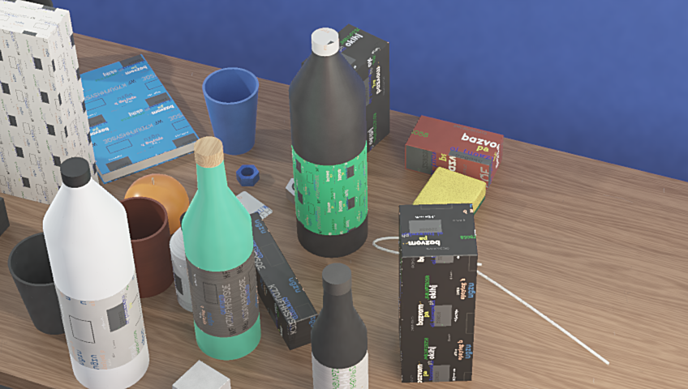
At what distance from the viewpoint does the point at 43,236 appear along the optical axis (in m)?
1.94

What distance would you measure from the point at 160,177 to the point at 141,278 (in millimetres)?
138

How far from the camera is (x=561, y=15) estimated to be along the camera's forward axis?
2255 mm

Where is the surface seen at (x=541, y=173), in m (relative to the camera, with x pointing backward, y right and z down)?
(-2.129, 0.253, -0.026)

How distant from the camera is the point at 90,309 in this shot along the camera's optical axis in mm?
1792

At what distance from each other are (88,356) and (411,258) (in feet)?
1.27

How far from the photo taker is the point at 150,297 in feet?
6.54

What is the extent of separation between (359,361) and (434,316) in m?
0.10

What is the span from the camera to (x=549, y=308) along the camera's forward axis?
1.97 m

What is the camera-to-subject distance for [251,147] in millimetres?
2175

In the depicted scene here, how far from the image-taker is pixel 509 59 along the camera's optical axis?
2341mm

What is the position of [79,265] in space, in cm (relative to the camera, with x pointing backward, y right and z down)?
(-174.3, -27.6, 7.4)

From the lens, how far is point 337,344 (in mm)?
1737

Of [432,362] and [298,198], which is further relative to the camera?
[298,198]

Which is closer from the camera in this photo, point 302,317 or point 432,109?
point 302,317

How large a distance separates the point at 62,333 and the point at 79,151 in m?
0.24

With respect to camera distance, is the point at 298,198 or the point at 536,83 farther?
the point at 536,83
